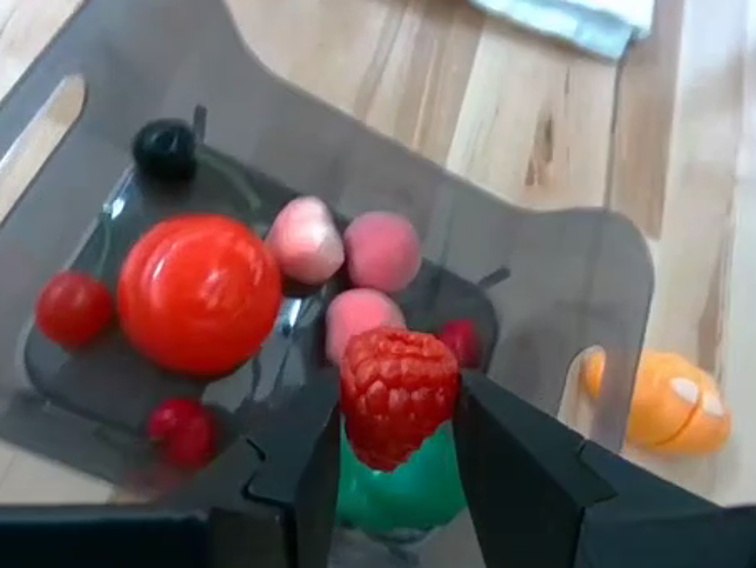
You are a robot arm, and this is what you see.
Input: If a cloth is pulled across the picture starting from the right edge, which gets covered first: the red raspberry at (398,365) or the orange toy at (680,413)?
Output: the orange toy
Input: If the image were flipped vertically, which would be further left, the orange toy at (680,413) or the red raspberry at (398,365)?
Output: the red raspberry
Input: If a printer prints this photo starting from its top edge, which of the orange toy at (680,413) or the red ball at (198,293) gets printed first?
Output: the red ball
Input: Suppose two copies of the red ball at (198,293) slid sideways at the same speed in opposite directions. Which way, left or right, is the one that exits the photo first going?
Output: left
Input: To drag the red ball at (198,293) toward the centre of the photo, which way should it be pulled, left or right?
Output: right
